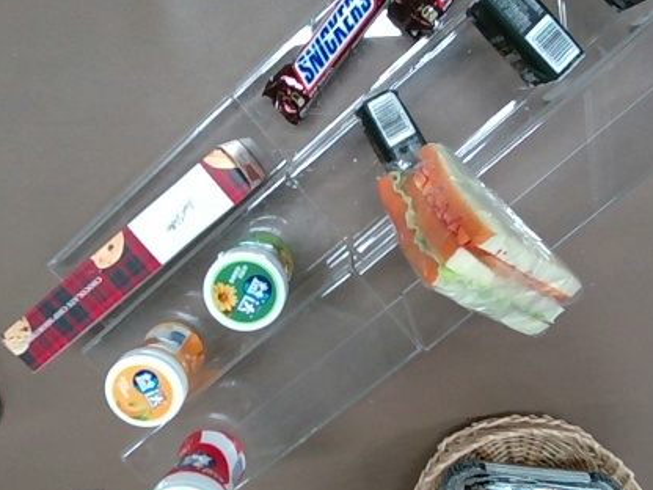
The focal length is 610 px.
Q1. What distance is there between the point at (479,107) and the point at (2,189)? (in metres)
A1. Approximately 0.443 meters.

Q2. How far from the camera would you say the point at (27,446) is? (in metres)
A2. Approximately 0.612 meters.

Q3. Report the depth value at the point at (2,189). (in metres)
A3. Approximately 0.569 meters.

Q4. Tell me how far into the scene the point at (90,112) sits, measured from the camera. (in metres)
A4. Approximately 0.553 meters.

